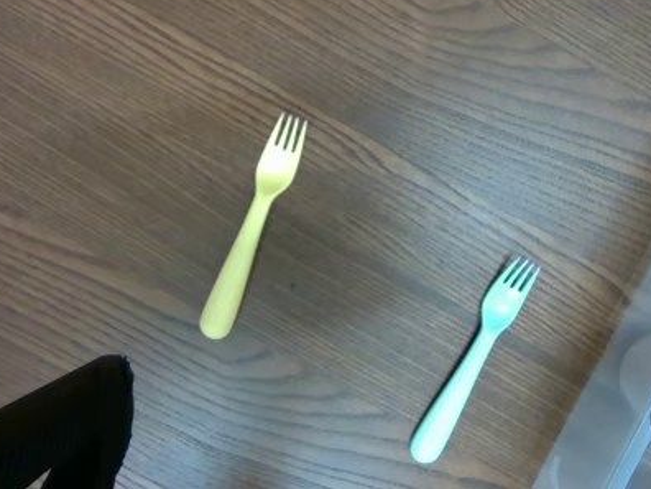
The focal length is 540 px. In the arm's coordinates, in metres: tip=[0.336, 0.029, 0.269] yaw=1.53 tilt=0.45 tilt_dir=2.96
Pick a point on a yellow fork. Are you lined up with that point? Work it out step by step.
Yellow fork: at (277, 165)
Where the gripper would land: (369, 239)
Offset right in the image ≈ -0.063 m
Offset up in the image ≈ 0.050 m
Image right, in the arm's axes = (cos(yaw), sin(yaw)) = (cos(1.53), sin(1.53)) = (0.041, 0.999)
Image up, in the arm's axes = (-sin(yaw), cos(yaw)) = (-0.999, 0.041)
Move = offset right × image right + offset up × image up = -0.063 × (0.041, 0.999) + 0.050 × (-0.999, 0.041) = (-0.053, -0.061) m
Target = tip + move = (0.336, 0.029) + (-0.053, -0.061) = (0.283, -0.032) m
Distance to move = √((-0.053)² + (-0.061)²) = 0.081 m
Lined up (within 0.02 m)? 0.081 ≥ 0.02, so no
